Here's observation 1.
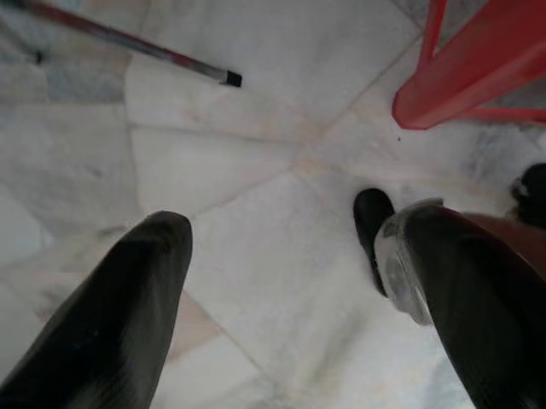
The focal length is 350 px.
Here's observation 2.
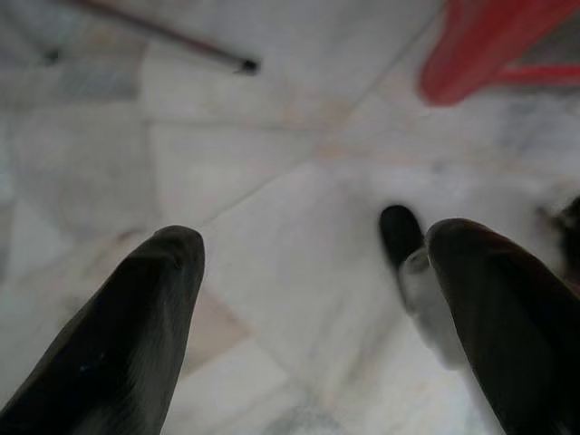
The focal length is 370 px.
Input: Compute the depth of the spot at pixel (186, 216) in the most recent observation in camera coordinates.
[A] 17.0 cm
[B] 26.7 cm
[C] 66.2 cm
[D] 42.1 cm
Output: [C] 66.2 cm
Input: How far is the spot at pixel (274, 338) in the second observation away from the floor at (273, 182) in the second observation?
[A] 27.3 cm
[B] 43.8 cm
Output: [A] 27.3 cm
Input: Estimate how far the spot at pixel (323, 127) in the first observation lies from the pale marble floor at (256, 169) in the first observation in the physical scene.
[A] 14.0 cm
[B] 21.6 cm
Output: [A] 14.0 cm
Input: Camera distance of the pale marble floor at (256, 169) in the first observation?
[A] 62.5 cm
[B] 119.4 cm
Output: [A] 62.5 cm
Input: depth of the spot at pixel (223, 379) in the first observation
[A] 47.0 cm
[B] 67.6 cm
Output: [B] 67.6 cm
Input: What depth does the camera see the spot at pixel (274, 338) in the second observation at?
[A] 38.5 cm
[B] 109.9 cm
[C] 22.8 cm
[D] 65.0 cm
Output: [D] 65.0 cm
